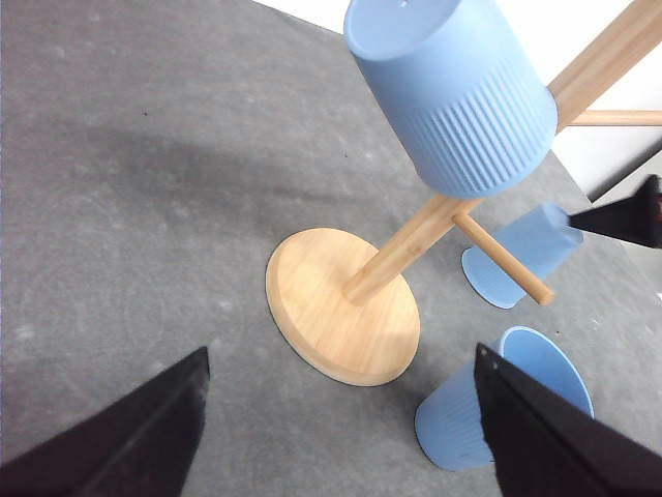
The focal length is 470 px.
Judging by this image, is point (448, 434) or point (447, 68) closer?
point (447, 68)

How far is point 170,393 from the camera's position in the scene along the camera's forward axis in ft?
0.323

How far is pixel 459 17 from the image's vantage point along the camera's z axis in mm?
175

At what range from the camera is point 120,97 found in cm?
42.6

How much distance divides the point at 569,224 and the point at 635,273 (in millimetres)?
457

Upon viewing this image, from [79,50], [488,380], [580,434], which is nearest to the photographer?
[580,434]

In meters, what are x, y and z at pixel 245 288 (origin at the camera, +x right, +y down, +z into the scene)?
(-0.078, 0.032, 0.372)

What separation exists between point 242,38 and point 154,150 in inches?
10.50

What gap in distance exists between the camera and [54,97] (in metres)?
0.386

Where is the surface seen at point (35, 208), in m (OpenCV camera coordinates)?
(-0.210, -0.027, 0.321)

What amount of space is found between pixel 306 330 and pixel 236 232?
0.108 meters

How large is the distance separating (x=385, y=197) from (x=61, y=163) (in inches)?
13.02

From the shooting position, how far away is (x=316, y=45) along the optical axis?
27.61 inches

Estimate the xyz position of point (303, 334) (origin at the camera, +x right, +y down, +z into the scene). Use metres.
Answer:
(-0.031, 0.066, 0.357)

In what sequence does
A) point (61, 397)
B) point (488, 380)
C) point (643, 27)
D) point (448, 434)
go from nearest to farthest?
point (488, 380)
point (643, 27)
point (61, 397)
point (448, 434)

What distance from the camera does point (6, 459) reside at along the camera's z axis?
233 millimetres

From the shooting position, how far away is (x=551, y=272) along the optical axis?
66.4 centimetres

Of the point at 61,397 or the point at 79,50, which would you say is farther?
the point at 79,50

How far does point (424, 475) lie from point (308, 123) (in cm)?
39.7

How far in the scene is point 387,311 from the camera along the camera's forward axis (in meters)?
0.418

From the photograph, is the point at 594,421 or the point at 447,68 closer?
the point at 594,421

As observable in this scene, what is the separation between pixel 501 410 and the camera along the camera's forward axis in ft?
0.351

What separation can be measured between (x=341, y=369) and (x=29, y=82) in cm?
34.1
